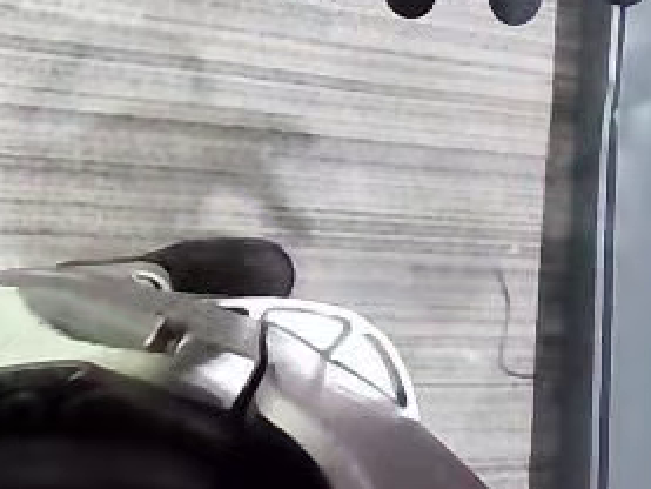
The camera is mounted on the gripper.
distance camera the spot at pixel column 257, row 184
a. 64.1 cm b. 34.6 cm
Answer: a.
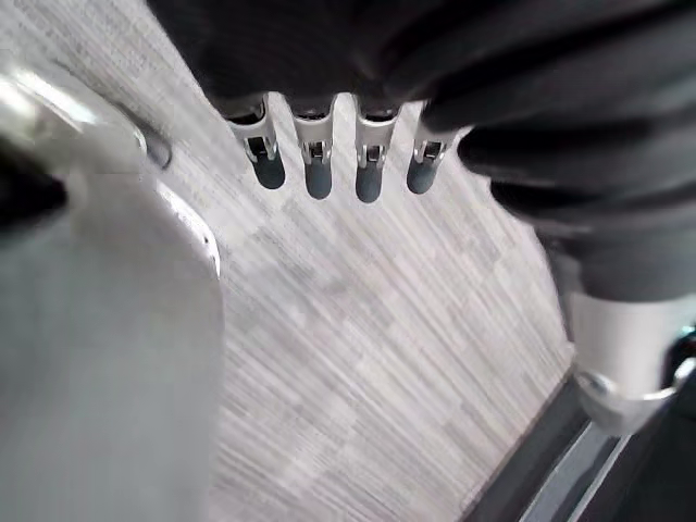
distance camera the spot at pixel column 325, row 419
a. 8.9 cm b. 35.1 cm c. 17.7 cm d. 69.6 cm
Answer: d.
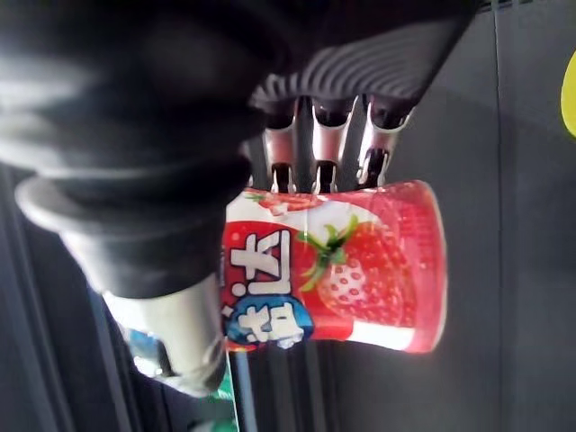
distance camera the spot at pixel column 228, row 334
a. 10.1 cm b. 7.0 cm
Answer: a.
